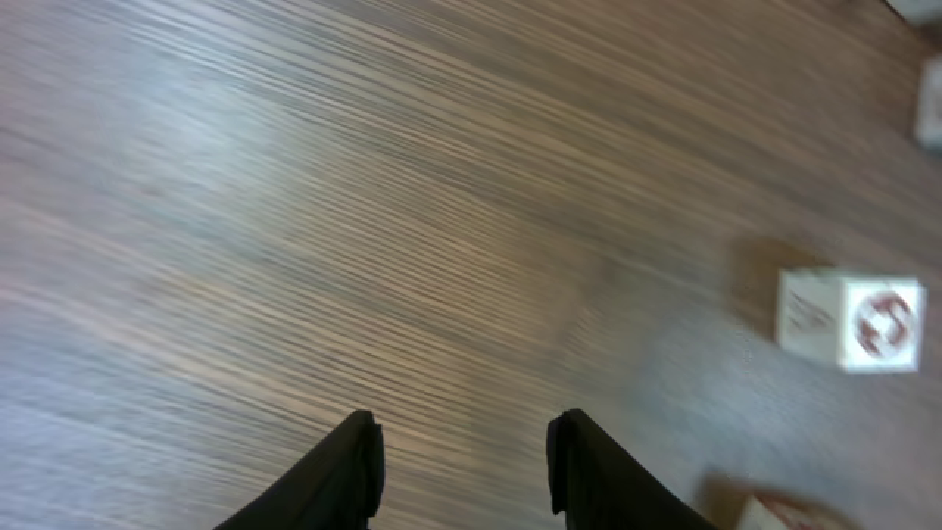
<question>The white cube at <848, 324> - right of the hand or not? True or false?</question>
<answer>True.</answer>
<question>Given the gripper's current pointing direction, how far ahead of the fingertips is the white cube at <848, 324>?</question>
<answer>About 6.4 centimeters, forward only.</answer>
